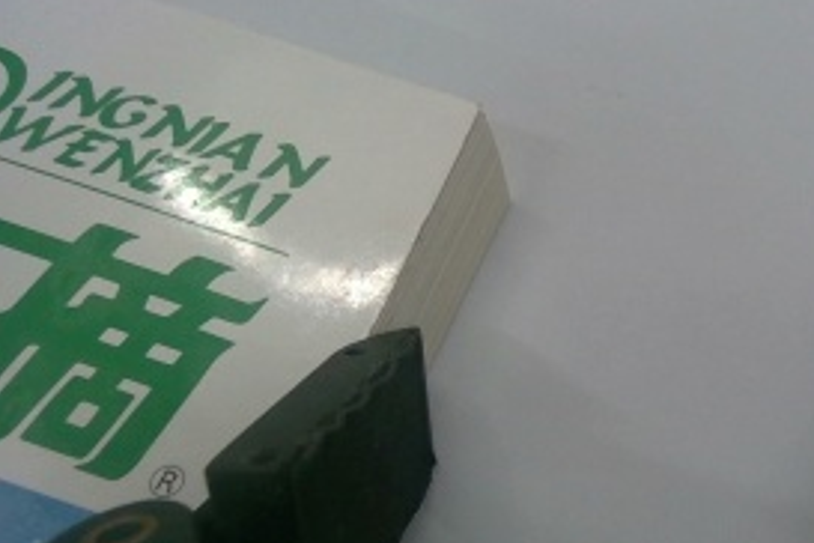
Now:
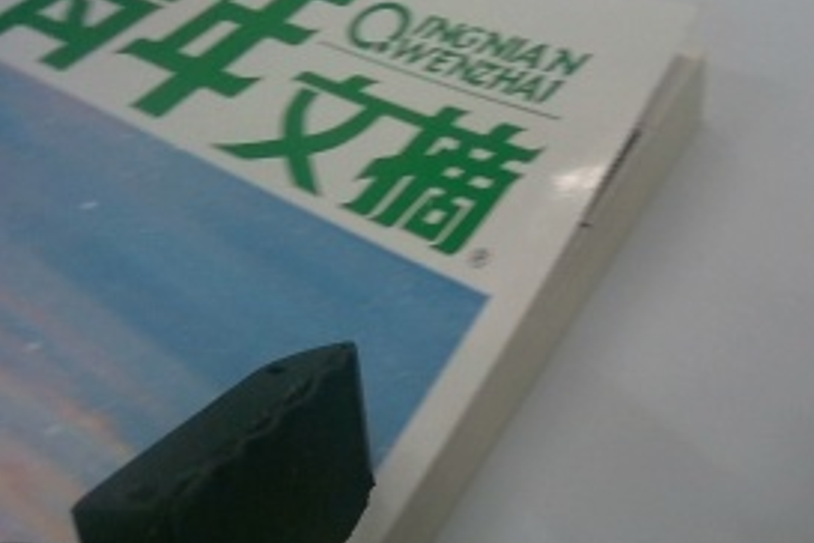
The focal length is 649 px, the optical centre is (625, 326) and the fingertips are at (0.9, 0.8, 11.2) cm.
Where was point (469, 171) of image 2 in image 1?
[143, 335]
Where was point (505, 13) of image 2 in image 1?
[184, 77]
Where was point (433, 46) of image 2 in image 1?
[70, 122]
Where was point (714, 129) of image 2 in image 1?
[523, 205]
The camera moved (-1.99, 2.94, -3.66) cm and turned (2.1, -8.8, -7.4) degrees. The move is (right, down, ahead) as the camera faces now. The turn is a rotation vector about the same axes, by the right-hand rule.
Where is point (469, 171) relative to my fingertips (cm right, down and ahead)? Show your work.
Match in image 1: (143, 335)
Lens distortion: small
With the camera's turn undone = (143, 335) rotated by (-2.1, 8.8, 7.4) degrees = (284, 306)
Disparity in x = 284 - 469 = -185 px
Pixels from centre = 284 - 625 = -341 px
Depth = (focal length × move right - pixels from centre × move ahead) / disparity = (649 × (-1.99) - (-341) × (-3.66)) / (-185) = (-1291.51 - 1248.06) / (-185) = -2539.57 / (-185) = 13.7 cm
Right of the camera = (x - centre x) × depth / focal length = (469 - 625) × 13.7 / 649 = -3.3 cm
Down from the camera = (y - centre y) × depth / focal length = (171 - 326) × 13.7 / 649 = -3.3 cm
Offset = (right, down, depth) - fingertips = (-3.3, -3.3, 13.7) - (0.9, 0.8, 11.2) = (-4.2, -4.1, 2.5) cm
Between the fingers? no
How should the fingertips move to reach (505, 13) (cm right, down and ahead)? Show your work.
Match in image 1: (184, 77)
Lens distortion: small
With the camera's turn undone = (184, 77) rotated by (-2.1, 8.8, 7.4) degrees = (351, 79)
Disparity in x = 351 - 505 = -154 px
Pixels from centre = 351 - 625 = -274 px
Depth = (focal length × move right - pixels from centre × move ahead) / disparity = (649 × (-1.99) - (-274) × (-3.66)) / (-154) = (-1291.51 - 1002.84) / (-154) = -2294.35 / (-154) = 14.9 cm
Right of the camera = (x - centre x) × depth / focal length = (505 - 625) × 14.9 / 649 = -2.8 cm
Down from the camera = (y - centre y) × depth / focal length = (13 - 326) × 14.9 / 649 = -7.2 cm
Offset = (right, down, depth) - fingertips = (-2.8, -7.2, 14.9) - (0.9, 0.8, 11.2) = (-3.7, -8.0, 3.7) cm
Between the fingers? no
